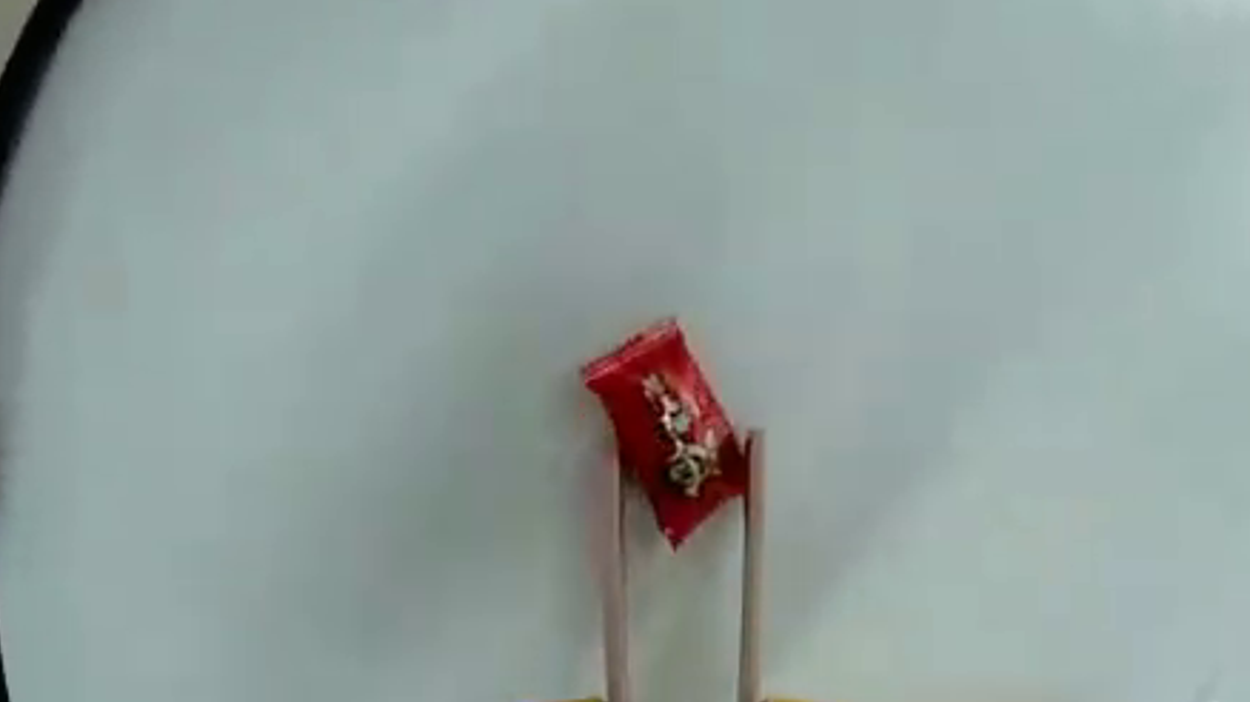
1. Judging by the image, how wide do you think the red snack packet at column 680, row 446 is, in cm? Format: JSON
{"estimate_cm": 2.3}
2. At what distance from the camera does the red snack packet at column 680, row 446 appear, in cm? Format: JSON
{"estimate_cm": 12.4}
3. I'd like the real length of the red snack packet at column 680, row 446, please. Answer in cm. Format: JSON
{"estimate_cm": 4.0}
